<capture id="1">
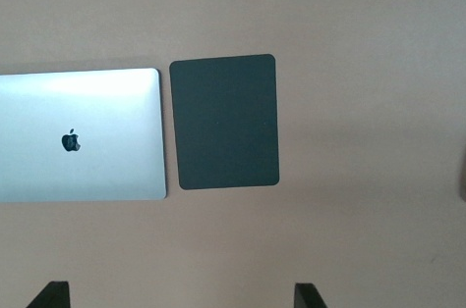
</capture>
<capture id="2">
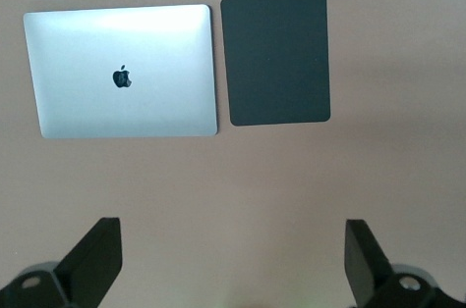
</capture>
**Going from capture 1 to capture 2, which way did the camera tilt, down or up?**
down

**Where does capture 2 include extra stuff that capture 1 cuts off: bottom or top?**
bottom

